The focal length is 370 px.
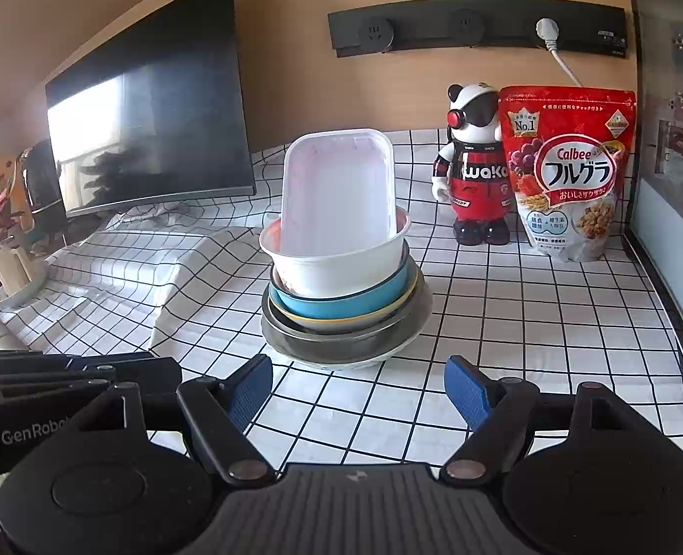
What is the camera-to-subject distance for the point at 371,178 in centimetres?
36.3

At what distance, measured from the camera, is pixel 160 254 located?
0.562 m

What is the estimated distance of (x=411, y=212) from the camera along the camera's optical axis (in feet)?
1.963

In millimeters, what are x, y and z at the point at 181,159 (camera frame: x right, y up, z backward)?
(-312, 226, -641)

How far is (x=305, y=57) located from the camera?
581 millimetres

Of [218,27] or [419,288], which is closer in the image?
[419,288]

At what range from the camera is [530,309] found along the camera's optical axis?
15.37 inches

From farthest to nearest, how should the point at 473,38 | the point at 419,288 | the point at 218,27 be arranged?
the point at 218,27 → the point at 473,38 → the point at 419,288

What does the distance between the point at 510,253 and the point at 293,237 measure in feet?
1.086

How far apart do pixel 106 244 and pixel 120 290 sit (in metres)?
0.171

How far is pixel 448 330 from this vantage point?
1.258 ft

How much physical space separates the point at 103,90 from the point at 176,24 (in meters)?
0.286

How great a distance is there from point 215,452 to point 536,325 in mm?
386

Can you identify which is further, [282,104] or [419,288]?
[282,104]

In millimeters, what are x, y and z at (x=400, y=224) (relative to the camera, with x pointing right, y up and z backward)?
(53, 48, -327)

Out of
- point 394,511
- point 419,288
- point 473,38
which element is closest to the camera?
point 394,511

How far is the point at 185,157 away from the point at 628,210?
0.781 meters

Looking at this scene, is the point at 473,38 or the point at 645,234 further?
the point at 473,38

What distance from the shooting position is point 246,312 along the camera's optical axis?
18.24 inches

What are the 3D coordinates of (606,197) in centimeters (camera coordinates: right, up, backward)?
(37.7, 11.4, -41.7)

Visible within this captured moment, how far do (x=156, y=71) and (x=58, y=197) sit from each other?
557 mm

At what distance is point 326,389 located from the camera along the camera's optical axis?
337 millimetres

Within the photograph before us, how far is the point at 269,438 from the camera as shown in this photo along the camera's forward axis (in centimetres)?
29.5
